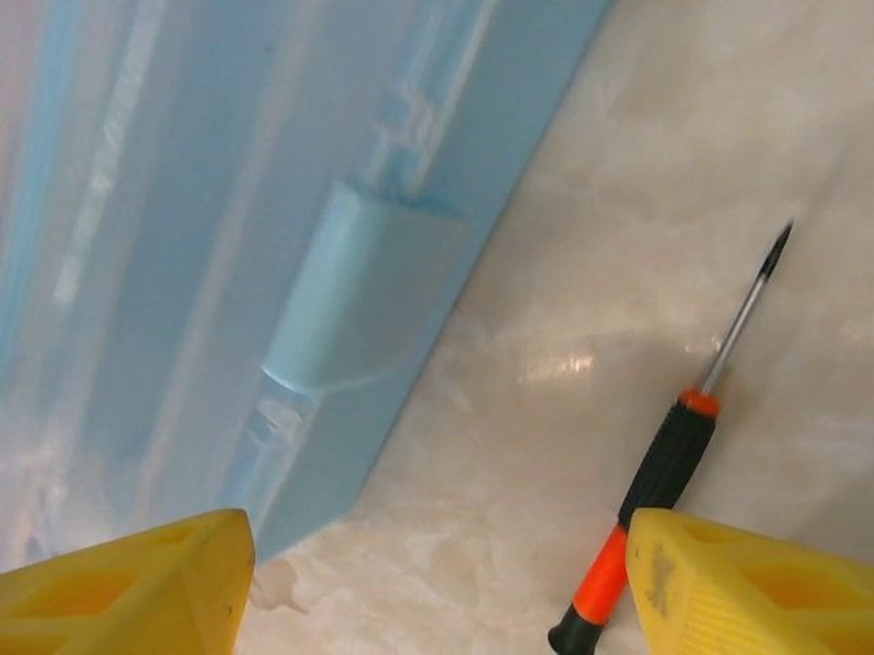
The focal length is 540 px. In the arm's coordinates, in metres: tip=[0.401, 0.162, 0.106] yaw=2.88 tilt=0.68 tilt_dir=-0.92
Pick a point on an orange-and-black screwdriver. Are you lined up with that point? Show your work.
Orange-and-black screwdriver: pixel (678, 446)
Where the gripper would land if lowered straight down: (596, 430)
Error right in the picture ~ 0.026 m
Error up in the picture ~ 0.000 m
Picture right, in the arm's axes = (cos(yaw), sin(yaw)) = (cos(2.88), sin(2.88)) = (-0.966, 0.259)
Picture up, in the arm's axes = (-sin(yaw), cos(yaw)) = (-0.259, -0.966)
Move = error right * picture right + error up * picture up = 0.026 * (-0.966, 0.259) + 0.000 * (-0.259, -0.966) = (-0.025, 0.007) m
Target = tip + move = (0.401, 0.162) + (-0.025, 0.007) = (0.376, 0.169) m
Distance to move = sqrt((-0.025)**2 + 0.007**2) = 0.026 m
Lined up (within 0.02 m)? 0.026 >= 0.02, so no
